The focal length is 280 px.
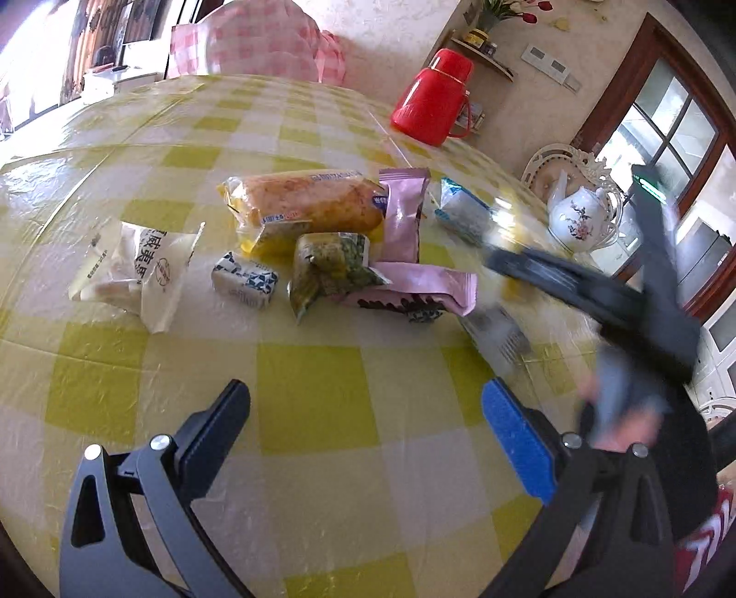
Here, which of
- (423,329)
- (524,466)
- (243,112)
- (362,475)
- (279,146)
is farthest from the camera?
(243,112)

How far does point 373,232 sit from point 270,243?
70 millimetres

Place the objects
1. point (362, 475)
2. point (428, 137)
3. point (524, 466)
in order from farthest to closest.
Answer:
point (428, 137), point (362, 475), point (524, 466)

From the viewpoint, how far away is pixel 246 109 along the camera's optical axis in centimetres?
33.5

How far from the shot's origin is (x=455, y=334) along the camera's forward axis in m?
0.196

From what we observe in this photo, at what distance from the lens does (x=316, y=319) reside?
157 mm

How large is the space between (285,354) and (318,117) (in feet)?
1.438

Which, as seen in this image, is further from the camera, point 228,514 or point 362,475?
point 362,475

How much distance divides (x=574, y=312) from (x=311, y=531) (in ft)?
1.342

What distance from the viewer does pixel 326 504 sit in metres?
0.097

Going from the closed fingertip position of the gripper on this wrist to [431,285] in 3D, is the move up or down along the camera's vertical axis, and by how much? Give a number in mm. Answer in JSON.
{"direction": "up", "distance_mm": 44}

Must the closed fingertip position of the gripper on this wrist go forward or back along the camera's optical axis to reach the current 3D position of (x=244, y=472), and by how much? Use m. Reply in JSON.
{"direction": "back", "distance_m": 0.037}

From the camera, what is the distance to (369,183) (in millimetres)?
195

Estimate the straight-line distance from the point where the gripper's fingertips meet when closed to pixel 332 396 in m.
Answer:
0.020

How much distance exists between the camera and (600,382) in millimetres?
117

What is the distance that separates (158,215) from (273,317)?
119 mm

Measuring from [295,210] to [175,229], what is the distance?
85 mm

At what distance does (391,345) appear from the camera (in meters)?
0.166

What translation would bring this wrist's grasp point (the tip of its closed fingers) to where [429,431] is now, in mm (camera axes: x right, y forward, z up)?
(34, 9, -34)

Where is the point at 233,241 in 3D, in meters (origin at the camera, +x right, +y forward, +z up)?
(-0.087, 0.168, 0.040)

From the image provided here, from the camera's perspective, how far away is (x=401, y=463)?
12.2 centimetres

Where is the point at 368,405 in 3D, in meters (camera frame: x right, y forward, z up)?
(0.001, 0.136, -0.052)

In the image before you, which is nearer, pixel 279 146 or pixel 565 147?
pixel 279 146

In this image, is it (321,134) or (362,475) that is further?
(321,134)

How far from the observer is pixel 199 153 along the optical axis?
21.7 centimetres

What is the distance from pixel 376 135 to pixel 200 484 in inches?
20.51

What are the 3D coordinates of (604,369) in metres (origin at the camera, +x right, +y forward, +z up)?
(0.134, 0.115, -0.037)
